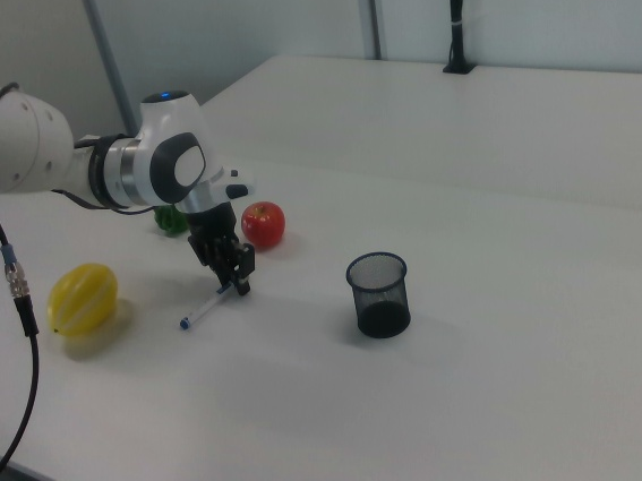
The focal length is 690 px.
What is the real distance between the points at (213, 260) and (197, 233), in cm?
8.2
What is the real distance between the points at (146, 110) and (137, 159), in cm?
8.7
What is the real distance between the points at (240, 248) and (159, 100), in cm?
26.4
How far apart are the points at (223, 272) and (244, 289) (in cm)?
5.5
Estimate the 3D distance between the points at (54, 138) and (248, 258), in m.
0.435
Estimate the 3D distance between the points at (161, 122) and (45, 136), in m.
0.252
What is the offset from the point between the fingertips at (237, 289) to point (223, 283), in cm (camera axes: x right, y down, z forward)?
-2.4, -1.0, 0.1
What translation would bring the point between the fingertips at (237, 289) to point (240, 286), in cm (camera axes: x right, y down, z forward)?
1.1, -0.7, -3.0
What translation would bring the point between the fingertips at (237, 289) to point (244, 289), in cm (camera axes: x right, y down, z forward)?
1.7, -0.4, -3.1
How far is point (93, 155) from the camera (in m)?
0.944
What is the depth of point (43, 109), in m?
0.720
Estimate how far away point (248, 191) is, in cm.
105.3
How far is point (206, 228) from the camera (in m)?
1.067
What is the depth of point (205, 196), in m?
1.036
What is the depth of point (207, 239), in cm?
107.7
